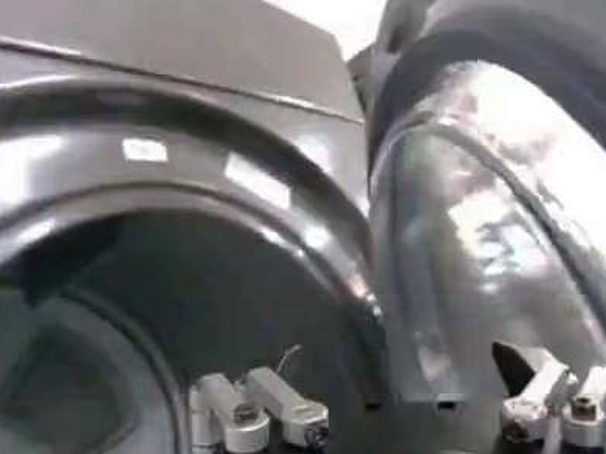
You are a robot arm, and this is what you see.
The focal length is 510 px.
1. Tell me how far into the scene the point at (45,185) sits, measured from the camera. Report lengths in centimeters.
Close to 36.6 cm.
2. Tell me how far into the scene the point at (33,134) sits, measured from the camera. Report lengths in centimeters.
Close to 37.9 cm.
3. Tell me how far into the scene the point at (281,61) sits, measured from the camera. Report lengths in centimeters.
Close to 61.7 cm.
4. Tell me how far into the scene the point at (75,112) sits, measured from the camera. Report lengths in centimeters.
Close to 40.4 cm.
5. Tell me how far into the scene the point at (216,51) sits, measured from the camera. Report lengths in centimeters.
Close to 54.2 cm.
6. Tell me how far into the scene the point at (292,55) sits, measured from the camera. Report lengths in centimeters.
Close to 64.0 cm.
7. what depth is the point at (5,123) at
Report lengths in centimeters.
37.0 cm, roughly.
